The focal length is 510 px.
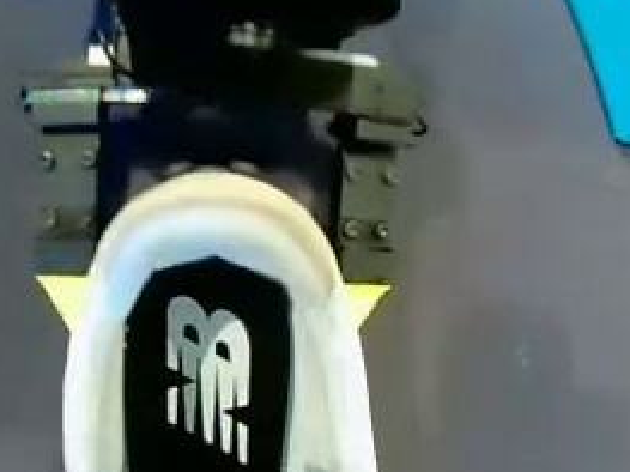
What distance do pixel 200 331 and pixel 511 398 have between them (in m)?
0.16

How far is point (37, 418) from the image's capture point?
0.606ft

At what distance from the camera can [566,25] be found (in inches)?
11.09

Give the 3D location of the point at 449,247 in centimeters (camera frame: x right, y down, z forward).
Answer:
(6.4, 0.4, 23.5)

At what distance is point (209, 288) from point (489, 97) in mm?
185

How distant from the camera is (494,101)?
25.6 centimetres

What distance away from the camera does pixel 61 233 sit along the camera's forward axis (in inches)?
5.80

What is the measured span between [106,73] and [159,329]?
0.09 metres

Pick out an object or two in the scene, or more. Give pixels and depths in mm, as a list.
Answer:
- black insole (209, 386): 164 mm

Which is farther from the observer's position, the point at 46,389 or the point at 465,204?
the point at 465,204

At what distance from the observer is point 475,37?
0.859 feet

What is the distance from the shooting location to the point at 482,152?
0.815 ft

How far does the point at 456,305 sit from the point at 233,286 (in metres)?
0.12

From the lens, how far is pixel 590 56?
10.94 inches

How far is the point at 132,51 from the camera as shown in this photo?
14.3 centimetres

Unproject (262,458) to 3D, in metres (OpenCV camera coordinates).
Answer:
(-0.017, 0.077, 0.162)

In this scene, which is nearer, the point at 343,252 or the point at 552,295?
the point at 343,252

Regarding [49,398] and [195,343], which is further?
[49,398]
